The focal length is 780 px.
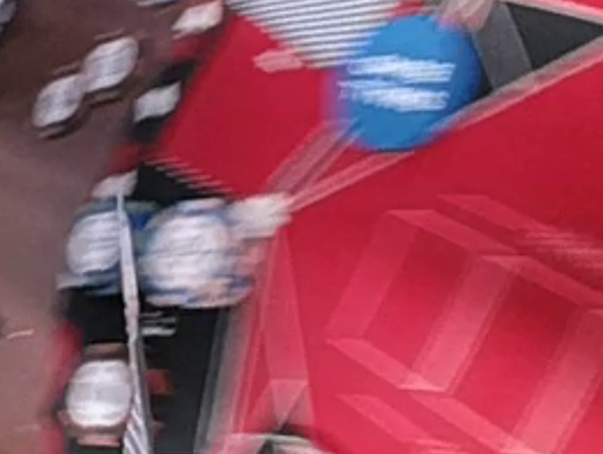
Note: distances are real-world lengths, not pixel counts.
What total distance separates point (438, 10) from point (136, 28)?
6.68 inches

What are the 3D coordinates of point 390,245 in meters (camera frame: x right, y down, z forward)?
(0.028, 0.006, 0.245)

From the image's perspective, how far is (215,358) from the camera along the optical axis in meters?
0.276

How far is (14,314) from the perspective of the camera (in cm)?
36.5

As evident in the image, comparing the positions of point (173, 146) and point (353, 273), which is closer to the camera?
point (353, 273)

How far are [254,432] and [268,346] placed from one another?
0.096 feet

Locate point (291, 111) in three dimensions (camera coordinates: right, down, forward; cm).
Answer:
(-0.4, -4.2, 28.5)

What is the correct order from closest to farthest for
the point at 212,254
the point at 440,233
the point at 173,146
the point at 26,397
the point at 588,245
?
the point at 588,245
the point at 440,233
the point at 212,254
the point at 173,146
the point at 26,397

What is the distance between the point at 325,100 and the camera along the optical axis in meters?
0.276

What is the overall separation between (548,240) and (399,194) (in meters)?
0.054

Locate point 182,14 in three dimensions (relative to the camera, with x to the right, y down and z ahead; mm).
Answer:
(-53, -97, 346)

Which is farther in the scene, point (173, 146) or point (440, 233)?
point (173, 146)

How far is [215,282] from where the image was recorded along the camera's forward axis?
27.2cm

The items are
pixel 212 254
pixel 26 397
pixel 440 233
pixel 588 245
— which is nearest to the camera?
pixel 588 245

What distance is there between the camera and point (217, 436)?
265 mm

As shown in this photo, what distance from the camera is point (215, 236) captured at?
273mm

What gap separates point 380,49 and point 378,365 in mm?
105

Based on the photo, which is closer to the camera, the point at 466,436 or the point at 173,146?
the point at 466,436

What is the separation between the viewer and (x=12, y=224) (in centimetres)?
39.0

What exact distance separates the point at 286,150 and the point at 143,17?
13.2 centimetres

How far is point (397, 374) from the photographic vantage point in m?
0.231

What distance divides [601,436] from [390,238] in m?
0.091

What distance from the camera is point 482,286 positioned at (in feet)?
0.729
